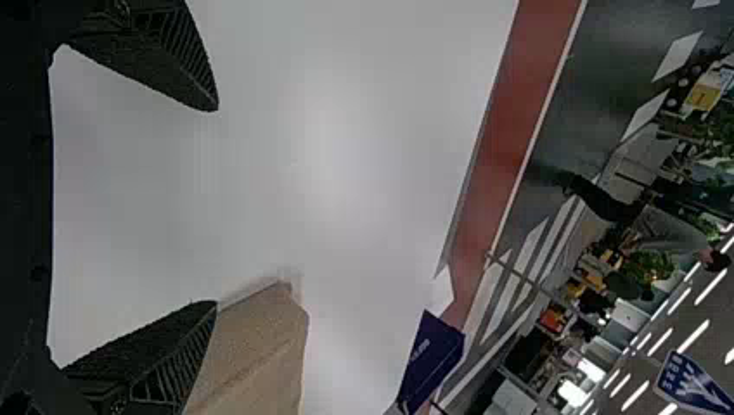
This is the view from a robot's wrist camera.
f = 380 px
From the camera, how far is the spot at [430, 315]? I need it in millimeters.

Maybe 2410mm.

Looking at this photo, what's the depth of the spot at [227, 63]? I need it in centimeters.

I'd estimate 23.3cm.

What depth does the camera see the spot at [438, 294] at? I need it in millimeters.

Estimated at 2588mm.

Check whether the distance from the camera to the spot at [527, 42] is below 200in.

yes

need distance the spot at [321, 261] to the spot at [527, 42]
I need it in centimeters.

Around 239.0cm, point to point.

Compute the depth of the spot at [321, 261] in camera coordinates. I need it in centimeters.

Roughly 41.3cm.

